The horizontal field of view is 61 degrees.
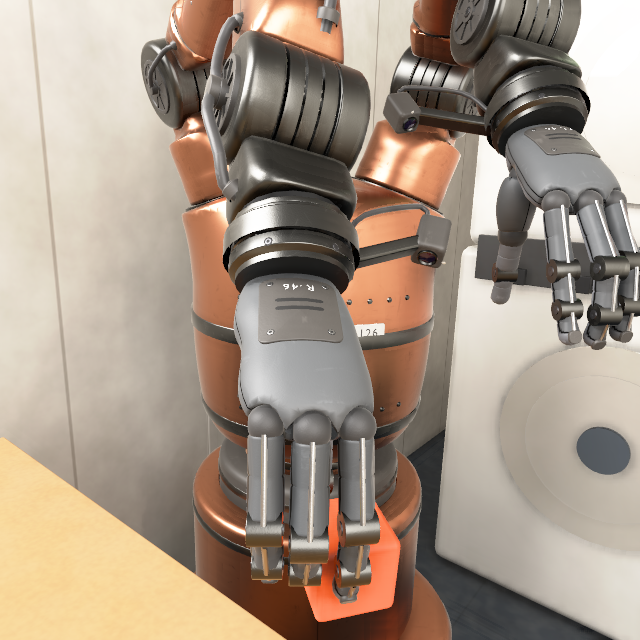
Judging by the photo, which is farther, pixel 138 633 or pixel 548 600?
pixel 548 600

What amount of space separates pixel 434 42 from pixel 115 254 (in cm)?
61.5

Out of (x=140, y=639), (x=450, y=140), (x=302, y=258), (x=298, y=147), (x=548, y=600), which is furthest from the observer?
(x=548, y=600)

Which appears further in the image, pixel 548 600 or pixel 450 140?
pixel 548 600

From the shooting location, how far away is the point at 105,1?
2.807 ft

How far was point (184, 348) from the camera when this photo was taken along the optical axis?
110.2cm

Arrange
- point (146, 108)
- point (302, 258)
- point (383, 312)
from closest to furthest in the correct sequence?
1. point (302, 258)
2. point (383, 312)
3. point (146, 108)

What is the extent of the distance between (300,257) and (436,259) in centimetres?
10.0

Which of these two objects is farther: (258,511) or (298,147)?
(298,147)

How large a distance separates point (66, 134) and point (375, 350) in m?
0.591

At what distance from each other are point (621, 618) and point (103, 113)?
4.769 ft

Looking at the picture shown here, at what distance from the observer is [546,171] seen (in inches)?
12.01

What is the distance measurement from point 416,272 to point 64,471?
27.49 inches

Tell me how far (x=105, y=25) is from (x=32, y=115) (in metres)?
0.197

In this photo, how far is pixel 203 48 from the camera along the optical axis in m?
0.622

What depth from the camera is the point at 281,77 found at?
25.8cm

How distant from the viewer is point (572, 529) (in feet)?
3.927

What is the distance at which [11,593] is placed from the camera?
14.44 inches

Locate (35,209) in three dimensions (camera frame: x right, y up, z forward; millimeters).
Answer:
(-437, 170, 828)

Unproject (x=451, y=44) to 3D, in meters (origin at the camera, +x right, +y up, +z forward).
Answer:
(0.100, 0.210, 0.411)

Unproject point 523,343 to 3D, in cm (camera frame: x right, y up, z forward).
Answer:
(45.8, -5.3, 121.2)

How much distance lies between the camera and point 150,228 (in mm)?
991

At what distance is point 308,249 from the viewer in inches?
9.18
